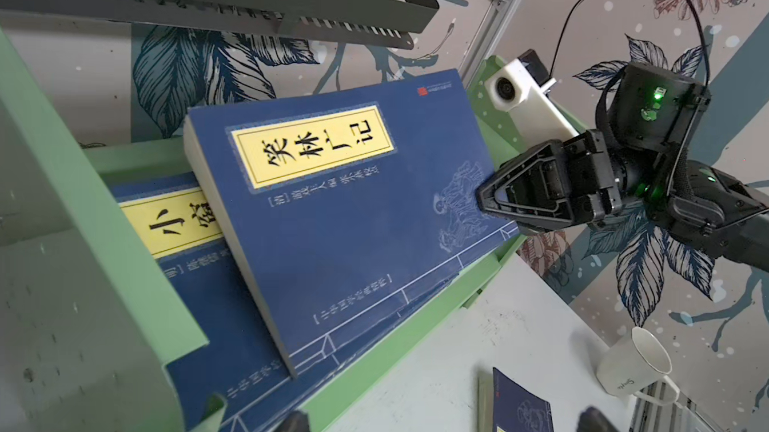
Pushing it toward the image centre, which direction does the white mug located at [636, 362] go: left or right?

left

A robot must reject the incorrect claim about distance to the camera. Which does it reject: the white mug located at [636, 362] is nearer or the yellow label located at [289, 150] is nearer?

the white mug is nearer

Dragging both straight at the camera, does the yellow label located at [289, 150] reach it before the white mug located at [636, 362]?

yes

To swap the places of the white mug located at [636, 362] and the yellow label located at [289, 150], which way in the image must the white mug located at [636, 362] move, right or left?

left

